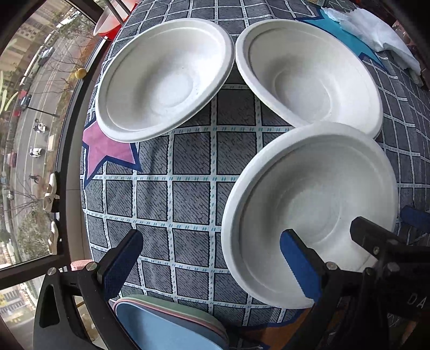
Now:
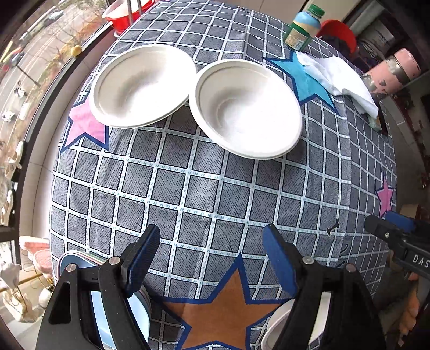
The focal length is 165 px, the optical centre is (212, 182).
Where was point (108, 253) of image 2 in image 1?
[170, 292]
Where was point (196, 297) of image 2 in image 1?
[279, 321]
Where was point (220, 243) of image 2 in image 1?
hidden
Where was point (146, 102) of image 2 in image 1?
[175, 96]
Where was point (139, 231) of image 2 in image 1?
[206, 265]
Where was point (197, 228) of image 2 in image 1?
hidden
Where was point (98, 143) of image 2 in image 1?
[127, 164]
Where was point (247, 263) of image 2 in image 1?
hidden
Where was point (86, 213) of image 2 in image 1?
hidden
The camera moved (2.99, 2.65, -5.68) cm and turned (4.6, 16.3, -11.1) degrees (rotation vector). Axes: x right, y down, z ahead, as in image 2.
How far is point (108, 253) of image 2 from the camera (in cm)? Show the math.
In image 1: (170, 292)
Lens distortion: too large to triangulate
Depth by eye ~ 18.3 cm
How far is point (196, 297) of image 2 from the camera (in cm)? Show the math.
In image 1: (279, 321)
Lens distortion: too large to triangulate
Depth by eye ~ 19.2 cm
